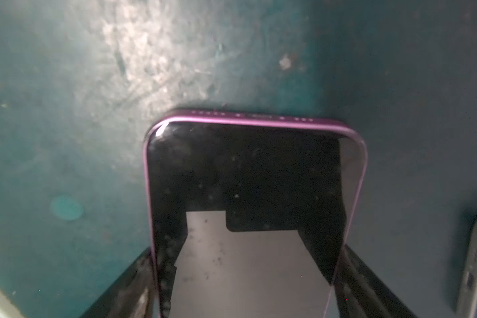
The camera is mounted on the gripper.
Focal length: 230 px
Please report the distance between the fingertips and the purple-edged phone at <244, 171>. -> The Euclidean distance from the gripper fingertips to the purple-edged phone at <244, 171> is 4.3 cm.
